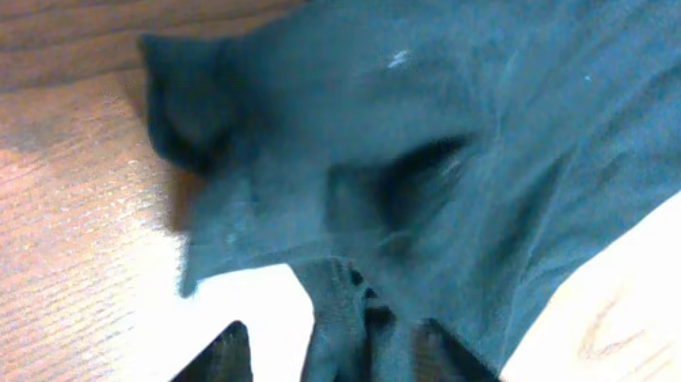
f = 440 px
The spot at pixel x=655, y=251: more than 6.4in from the lens or not?
Yes.

Depth reading at the spot at pixel x=87, y=98 (inches)?
6.6in.

Can you tell how far the spot at pixel x=29, y=378 is from the camera (inches)?
6.7in.

How far is the spot at pixel x=457, y=130 from me, looking through this camera (inches)?
8.8in.

Which one is more distant from the lens: the spot at pixel x=373, y=272 or the spot at pixel x=242, y=350?
The spot at pixel x=373, y=272.

Give the depth of the spot at pixel x=476, y=22 relative to the camera. Measure in inches.
8.8in.

Straight-line distance, the spot at pixel x=457, y=130 to the spot at pixel x=29, y=378 (inches)?
8.5in.

What is the direct line distance between the spot at pixel x=373, y=272 and the spot at pixel x=87, y=98 (inches)?
5.7in.

